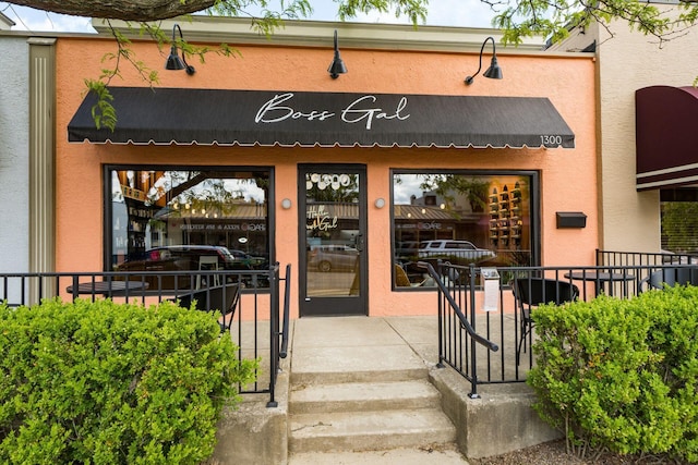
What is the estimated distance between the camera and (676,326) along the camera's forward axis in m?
2.72

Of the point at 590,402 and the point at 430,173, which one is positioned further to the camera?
the point at 430,173

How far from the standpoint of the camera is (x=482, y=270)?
3201 mm

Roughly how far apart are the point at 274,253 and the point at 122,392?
12.0 ft

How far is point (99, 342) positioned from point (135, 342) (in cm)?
20

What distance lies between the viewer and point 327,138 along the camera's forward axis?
5.30 m

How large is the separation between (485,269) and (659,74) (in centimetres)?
579

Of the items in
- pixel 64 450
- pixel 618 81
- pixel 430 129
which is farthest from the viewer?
pixel 618 81

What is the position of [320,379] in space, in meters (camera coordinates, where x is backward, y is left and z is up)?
(-3.63, 0.26, -1.32)

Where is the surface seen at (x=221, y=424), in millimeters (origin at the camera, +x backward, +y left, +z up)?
(-2816, 881, -1331)

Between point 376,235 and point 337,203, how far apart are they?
2.52 feet

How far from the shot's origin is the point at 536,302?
13.4 feet

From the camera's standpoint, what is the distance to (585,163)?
644 cm

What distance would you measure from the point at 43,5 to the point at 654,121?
7.49 metres

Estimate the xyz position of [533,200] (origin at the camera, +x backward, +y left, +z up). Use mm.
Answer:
(-6426, -2925, 500)

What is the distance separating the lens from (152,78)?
5305mm

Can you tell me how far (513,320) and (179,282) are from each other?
4.85m

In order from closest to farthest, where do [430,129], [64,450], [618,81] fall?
[64,450]
[430,129]
[618,81]

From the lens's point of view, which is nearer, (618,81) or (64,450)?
(64,450)

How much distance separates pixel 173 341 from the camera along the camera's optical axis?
2.40 m

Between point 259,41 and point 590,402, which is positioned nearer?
point 590,402

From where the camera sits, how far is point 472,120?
223 inches

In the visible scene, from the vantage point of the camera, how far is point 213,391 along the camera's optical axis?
8.55ft
